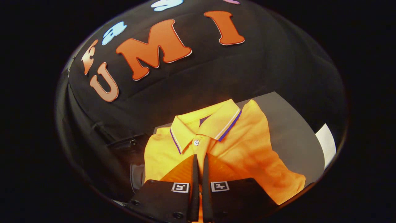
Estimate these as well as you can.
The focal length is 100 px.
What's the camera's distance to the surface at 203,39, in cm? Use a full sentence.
Measured from the camera, the surface at 203,39 is 39 cm away.
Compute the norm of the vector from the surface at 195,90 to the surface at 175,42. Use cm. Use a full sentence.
The straight-line distance between the surface at 195,90 and the surface at 175,42 is 37 cm.
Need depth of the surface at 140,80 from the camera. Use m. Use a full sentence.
The depth of the surface at 140,80 is 0.50 m.
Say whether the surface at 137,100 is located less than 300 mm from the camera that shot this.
no
